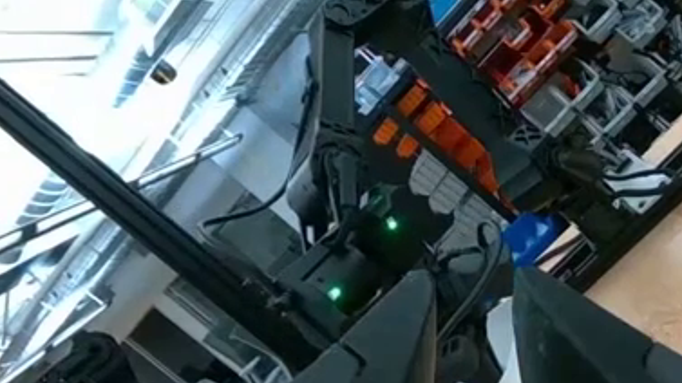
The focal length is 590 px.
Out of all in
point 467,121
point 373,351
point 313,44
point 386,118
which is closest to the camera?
point 373,351

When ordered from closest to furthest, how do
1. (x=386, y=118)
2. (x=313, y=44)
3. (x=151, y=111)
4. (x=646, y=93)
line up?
(x=313, y=44) → (x=646, y=93) → (x=386, y=118) → (x=151, y=111)

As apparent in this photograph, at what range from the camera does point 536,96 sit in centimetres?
222.8

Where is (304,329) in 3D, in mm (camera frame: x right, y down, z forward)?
(-27, 110, 473)

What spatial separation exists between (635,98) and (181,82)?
3.384 meters

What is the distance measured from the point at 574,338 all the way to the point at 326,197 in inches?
16.44

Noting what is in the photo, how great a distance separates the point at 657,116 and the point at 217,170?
3.942 meters

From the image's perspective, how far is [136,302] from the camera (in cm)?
474.7

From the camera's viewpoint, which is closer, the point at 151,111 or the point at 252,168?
the point at 151,111

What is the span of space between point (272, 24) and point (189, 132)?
3.751 feet

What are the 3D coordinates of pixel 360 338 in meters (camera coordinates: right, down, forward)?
(0.003, 0.019, 0.076)

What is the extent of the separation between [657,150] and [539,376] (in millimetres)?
733

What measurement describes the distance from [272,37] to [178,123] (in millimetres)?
1009

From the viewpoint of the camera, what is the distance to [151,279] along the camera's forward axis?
475.5cm

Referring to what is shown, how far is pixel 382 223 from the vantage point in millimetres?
493

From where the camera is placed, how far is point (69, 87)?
401.2 cm

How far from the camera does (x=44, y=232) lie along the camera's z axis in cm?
435.4

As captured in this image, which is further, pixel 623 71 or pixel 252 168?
pixel 252 168

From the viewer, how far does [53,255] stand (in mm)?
4632

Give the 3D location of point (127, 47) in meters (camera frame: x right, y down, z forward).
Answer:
(-1.383, -0.945, 4.044)

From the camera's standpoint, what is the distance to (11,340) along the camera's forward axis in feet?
15.099

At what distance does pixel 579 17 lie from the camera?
2.091m

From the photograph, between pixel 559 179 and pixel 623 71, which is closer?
pixel 559 179
